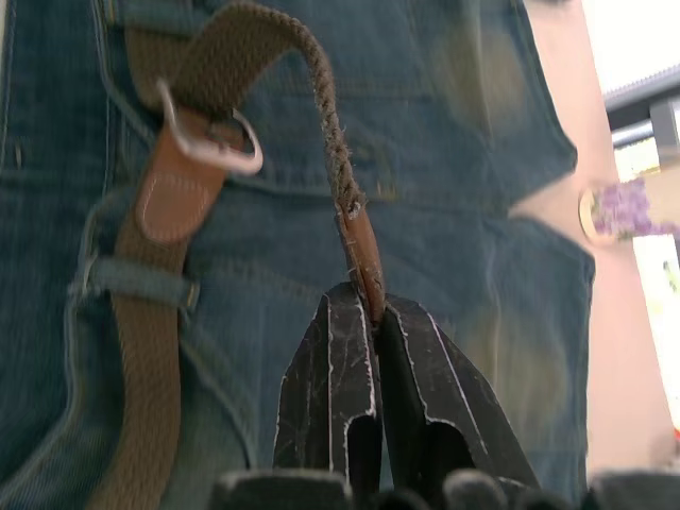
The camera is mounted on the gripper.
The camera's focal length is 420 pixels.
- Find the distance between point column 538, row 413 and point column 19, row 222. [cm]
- around 38.0 cm
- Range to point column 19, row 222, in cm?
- around 15.3 cm
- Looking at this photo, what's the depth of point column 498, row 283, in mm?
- around 329 mm
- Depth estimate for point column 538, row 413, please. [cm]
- around 35.2 cm
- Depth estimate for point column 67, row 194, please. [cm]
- around 16.2 cm
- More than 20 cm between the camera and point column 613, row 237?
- yep
